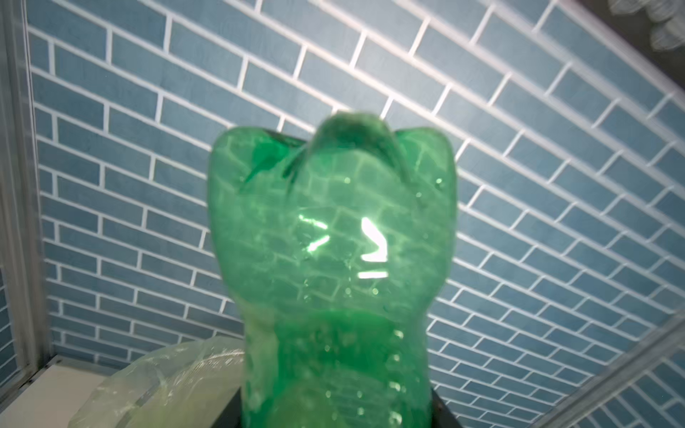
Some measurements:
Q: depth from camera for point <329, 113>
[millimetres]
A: 331mm
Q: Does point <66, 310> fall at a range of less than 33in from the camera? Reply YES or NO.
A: YES
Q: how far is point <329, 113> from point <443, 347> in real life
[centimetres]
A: 50.0cm
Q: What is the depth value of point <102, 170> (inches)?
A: 14.0in
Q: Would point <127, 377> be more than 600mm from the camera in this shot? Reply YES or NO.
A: NO
